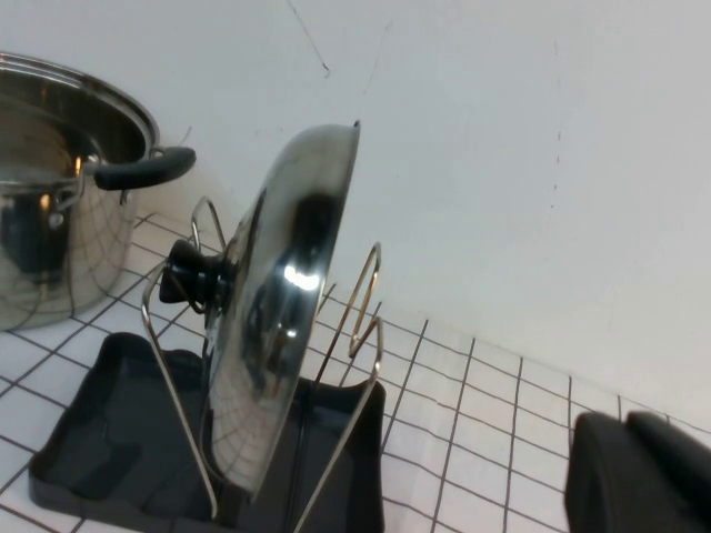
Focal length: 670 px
The surface at (327, 164): more than 20 inches from the lens or not?
no
The surface at (56, 249) and the surface at (358, 102): which one is nearer to the camera?
the surface at (56, 249)
what is distance of the surface at (648, 193) to the camera
21.7 inches
depth of the surface at (521, 355)
25.7 inches
i need the depth for the surface at (268, 154)
24.6 inches
